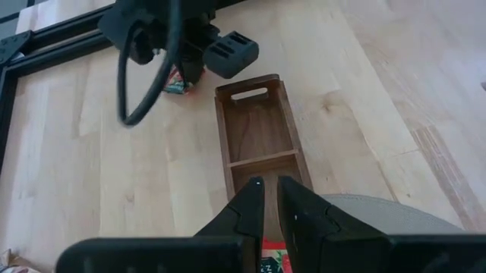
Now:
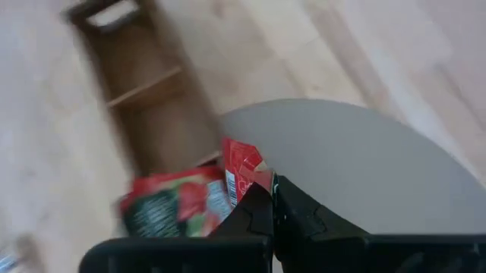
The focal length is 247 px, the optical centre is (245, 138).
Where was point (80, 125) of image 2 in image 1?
[188, 169]
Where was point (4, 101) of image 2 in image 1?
[137, 134]
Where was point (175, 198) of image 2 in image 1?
[279, 269]
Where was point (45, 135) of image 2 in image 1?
[158, 170]
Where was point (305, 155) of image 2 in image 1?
hidden
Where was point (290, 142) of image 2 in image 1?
hidden
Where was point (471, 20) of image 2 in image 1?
out of view
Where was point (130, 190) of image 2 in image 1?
hidden
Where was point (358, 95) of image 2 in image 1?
[452, 213]
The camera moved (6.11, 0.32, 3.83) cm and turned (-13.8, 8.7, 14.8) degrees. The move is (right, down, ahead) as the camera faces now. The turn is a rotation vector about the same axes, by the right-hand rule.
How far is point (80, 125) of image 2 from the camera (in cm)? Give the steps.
In image 1: (188, 169)
Lens distortion: small
Without the rotation = (188, 169) rotated by (13.8, -8.7, -14.8) degrees = (150, 129)
Shift in x = 150 - 80 = 70 px
Pixels from centre = 150 - 245 = -95 px
Depth = (focal length · move right - pixels from centre · move ahead) / shift = (247 · 6.11 - (-95) · 3.83) / 70 = (1509.17 - (-363.85)) / 70 = 1873.02 / 70 = 26.8 cm
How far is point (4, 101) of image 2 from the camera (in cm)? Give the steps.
In image 1: (137, 134)
Lens distortion: small
Without the rotation = (137, 134) rotated by (13.8, -8.7, -14.8) degrees = (81, 107)
Shift in x = 81 - 4 = 77 px
Pixels from centre = 81 - 245 = -164 px
Depth = (focal length · move right - pixels from centre · move ahead) / shift = (247 · 6.11 - (-164) · 3.83) / 77 = (1509.17 - (-628.12)) / 77 = 2137.29 / 77 = 27.8 cm
